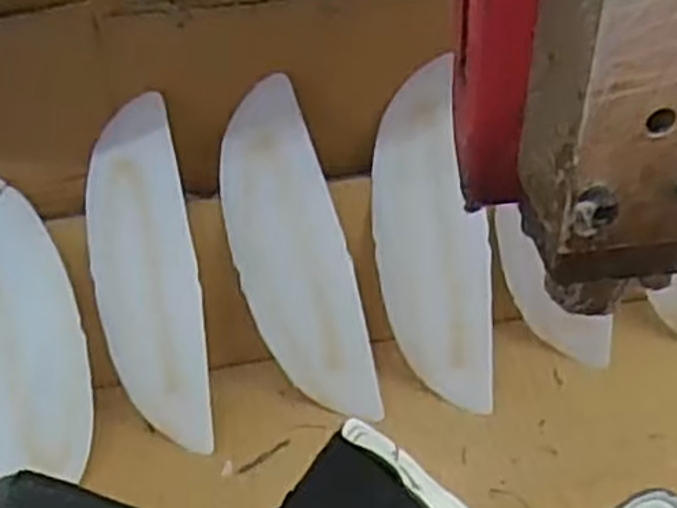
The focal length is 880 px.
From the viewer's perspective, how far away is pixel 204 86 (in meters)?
0.509

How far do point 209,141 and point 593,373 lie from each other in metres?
0.292

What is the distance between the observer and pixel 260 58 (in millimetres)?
502

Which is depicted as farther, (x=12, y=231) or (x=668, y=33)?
(x=12, y=231)

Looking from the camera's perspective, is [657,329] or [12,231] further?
[657,329]

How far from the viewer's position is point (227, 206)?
1.780 feet

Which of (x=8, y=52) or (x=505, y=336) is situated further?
(x=505, y=336)

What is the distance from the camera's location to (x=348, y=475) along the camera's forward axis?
0.343 metres

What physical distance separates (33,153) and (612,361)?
0.392m

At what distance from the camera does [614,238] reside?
0.688 feet

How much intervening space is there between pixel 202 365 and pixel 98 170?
13.5 cm

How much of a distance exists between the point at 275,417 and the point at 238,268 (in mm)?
103

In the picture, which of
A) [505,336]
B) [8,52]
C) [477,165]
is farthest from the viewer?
[505,336]

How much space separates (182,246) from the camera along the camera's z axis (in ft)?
1.712

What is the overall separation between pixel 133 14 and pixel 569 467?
14.32 inches

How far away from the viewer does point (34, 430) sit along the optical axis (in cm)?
52.0

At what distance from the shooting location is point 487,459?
54.0 cm

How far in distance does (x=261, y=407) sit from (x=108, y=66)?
0.240 metres

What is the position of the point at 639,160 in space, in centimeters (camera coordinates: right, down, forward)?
(6.5, -2.0, 19.4)

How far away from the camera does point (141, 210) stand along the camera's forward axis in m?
0.528

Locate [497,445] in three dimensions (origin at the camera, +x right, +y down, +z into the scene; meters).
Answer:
(0.098, 0.119, 0.549)

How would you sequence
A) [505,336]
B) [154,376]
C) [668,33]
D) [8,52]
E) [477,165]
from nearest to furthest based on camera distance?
[668,33] → [477,165] → [8,52] → [154,376] → [505,336]

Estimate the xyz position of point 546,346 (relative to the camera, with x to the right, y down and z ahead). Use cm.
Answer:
(14.2, 6.3, 60.7)
